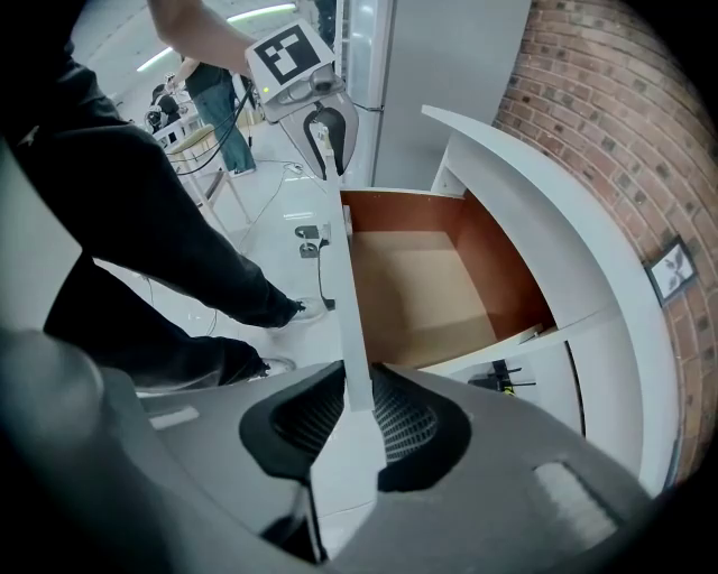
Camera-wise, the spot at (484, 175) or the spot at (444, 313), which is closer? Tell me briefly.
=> The spot at (484, 175), it seems.
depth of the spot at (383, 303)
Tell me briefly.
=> Depth: 26.5 cm.
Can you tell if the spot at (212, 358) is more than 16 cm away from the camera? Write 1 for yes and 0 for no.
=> 1
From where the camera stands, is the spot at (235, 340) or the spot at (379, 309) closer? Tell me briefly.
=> The spot at (379, 309) is in front.
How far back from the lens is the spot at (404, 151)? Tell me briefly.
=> Roughly 54.7 cm.
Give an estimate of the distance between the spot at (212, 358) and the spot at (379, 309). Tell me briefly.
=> About 45.7 cm apart.
